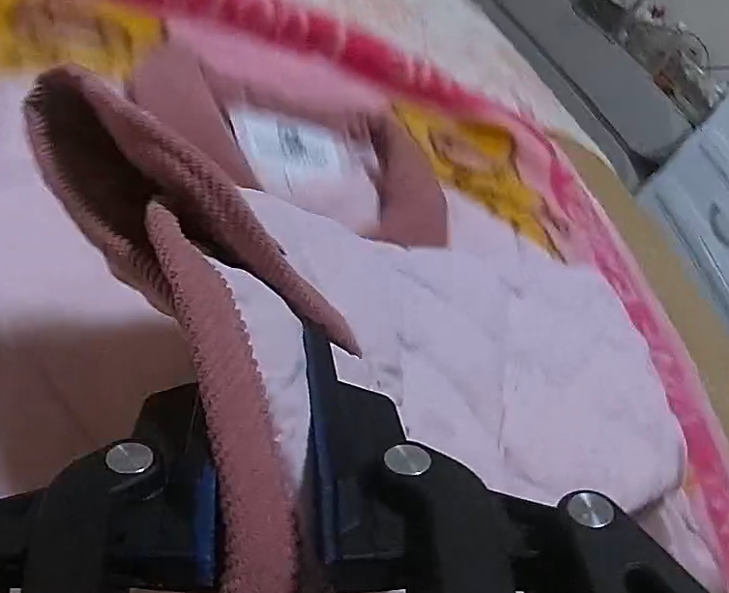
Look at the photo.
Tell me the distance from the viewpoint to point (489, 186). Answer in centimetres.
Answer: roughly 59.1cm
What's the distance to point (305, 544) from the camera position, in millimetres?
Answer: roughly 81mm
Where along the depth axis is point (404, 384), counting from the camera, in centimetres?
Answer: roughly 16.1cm
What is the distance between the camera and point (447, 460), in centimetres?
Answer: roughly 8.2cm
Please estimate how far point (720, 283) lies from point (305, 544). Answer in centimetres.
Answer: roughly 159.8cm
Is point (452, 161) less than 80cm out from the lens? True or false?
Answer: true
